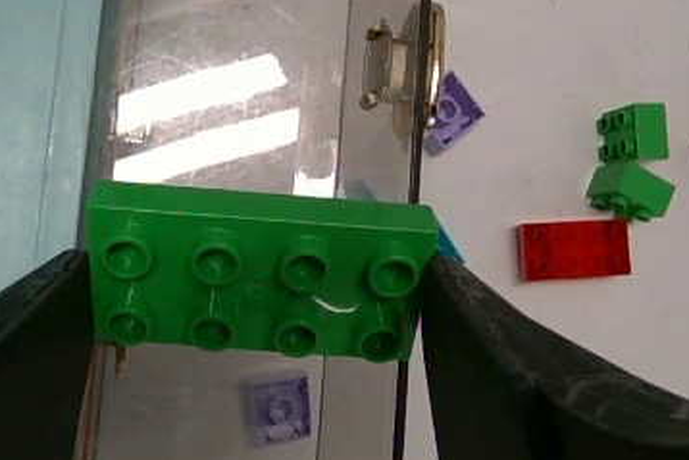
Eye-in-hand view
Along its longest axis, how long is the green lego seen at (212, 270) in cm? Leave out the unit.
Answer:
6
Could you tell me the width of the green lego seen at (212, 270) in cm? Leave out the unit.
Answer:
3
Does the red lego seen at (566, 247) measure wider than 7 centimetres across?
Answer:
Nope.
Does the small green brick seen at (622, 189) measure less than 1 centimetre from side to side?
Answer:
Nope.
